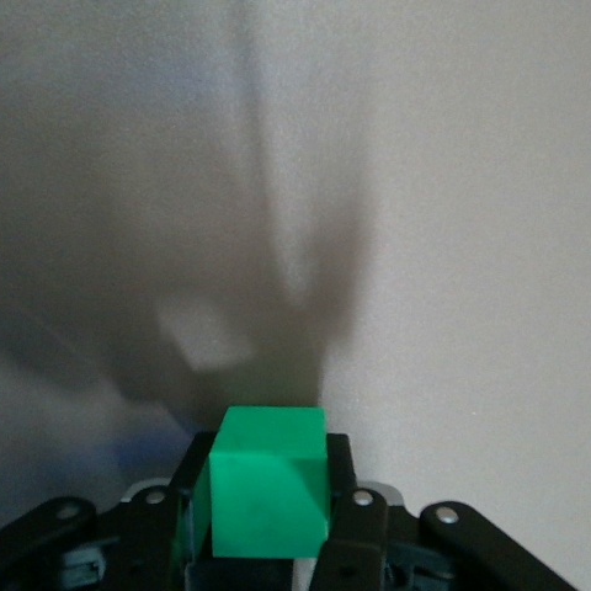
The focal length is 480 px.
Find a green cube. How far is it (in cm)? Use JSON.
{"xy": [269, 495], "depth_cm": 13.2}
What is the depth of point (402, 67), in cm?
13.7
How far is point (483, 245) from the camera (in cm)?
15.9
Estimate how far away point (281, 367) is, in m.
0.168
